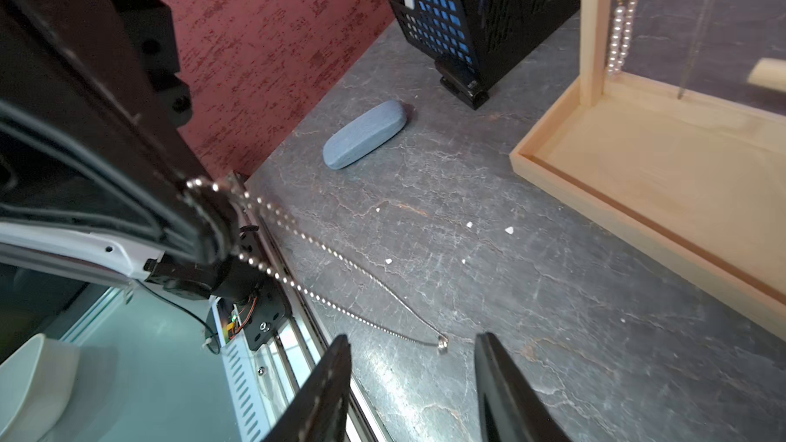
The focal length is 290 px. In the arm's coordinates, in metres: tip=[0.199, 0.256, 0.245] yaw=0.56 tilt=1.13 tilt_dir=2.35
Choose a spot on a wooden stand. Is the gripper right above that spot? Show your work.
Wooden stand: at (705, 176)
Spot straight below the gripper: (519, 390)
Gap right in the picture: about 0.206 m
Gap up in the picture: about 0.160 m
Picture right, in the arm's axes = (cos(yaw), sin(yaw)) = (cos(0.56), sin(0.56)) = (0.847, 0.531)
Picture up, in the arm's axes = (-sin(yaw), cos(yaw)) = (-0.531, 0.847)
Move = gap right * picture right + gap up * picture up = 0.206 * (0.847, 0.531) + 0.160 * (-0.531, 0.847) = (0.090, 0.245) m
Target = tip + move = (0.199, 0.256) + (0.090, 0.245) = (0.289, 0.501) m
Distance to move = sqrt(0.090^2 + 0.245^2) = 0.261 m
Lined up (within 0.02 m)? 0.261 >= 0.02, so no
